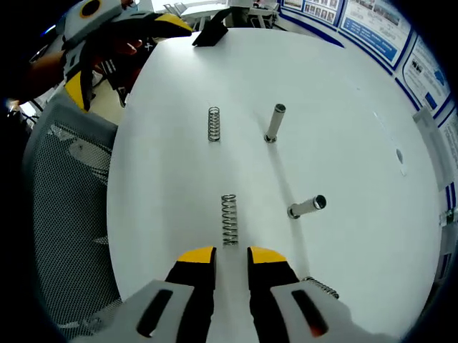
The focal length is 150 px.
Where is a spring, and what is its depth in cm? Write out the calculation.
Location: (227, 200)
Edges: (228, 194), (230, 244)
Apparent size = √((230 - 228)² + (244 - 194)²) = 50 px
Real size ≈ 5.4 cm
Depth = focal length × real size / apparent size = 150 × 5.4 / 50 = 16.2 cm
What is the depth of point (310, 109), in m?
0.209
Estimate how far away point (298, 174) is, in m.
0.170
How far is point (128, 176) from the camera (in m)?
0.172
